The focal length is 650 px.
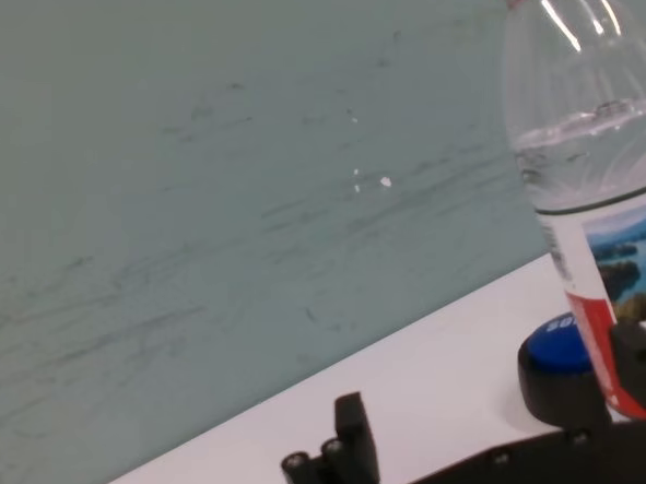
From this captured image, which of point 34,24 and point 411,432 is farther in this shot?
point 34,24

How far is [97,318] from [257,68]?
22.7cm

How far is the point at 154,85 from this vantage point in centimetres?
49.8

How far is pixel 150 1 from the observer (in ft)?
1.62

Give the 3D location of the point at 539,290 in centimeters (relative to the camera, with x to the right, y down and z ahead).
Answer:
(17.5, 3.9, 52.9)

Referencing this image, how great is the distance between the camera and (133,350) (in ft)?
1.66

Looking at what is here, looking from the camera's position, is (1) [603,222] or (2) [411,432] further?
(2) [411,432]

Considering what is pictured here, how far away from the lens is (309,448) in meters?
0.43

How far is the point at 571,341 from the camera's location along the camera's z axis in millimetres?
335

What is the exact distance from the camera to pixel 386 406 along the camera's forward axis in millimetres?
438

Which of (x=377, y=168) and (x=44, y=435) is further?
(x=377, y=168)

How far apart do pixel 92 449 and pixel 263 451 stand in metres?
0.14

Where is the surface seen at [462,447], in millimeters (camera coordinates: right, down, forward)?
(76, 112, 356)

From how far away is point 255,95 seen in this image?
520 mm

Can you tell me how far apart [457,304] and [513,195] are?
0.371ft

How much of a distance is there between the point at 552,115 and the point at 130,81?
346mm

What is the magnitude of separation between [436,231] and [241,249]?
17.3cm

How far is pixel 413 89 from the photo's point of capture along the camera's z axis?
0.56 meters

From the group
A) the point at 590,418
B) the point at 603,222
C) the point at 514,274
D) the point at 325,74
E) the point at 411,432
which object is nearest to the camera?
the point at 603,222

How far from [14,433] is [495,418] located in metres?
0.34

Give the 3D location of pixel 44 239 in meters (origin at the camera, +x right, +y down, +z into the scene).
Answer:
(-0.201, -0.001, 0.483)

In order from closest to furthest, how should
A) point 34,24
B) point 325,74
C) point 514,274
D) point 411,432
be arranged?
1. point 411,432
2. point 34,24
3. point 325,74
4. point 514,274

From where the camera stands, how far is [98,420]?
502 mm
